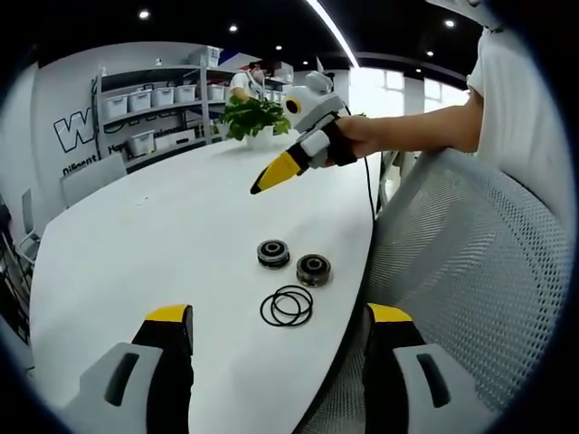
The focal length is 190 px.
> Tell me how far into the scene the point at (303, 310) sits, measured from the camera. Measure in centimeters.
19.1 centimeters.
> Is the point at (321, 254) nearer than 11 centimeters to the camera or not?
No.
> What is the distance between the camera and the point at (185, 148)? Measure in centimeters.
244.4 centimeters.
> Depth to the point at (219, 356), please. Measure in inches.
5.6 inches.
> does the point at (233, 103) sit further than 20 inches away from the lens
Yes.
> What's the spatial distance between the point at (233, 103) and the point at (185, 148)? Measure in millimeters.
2098 millimeters.
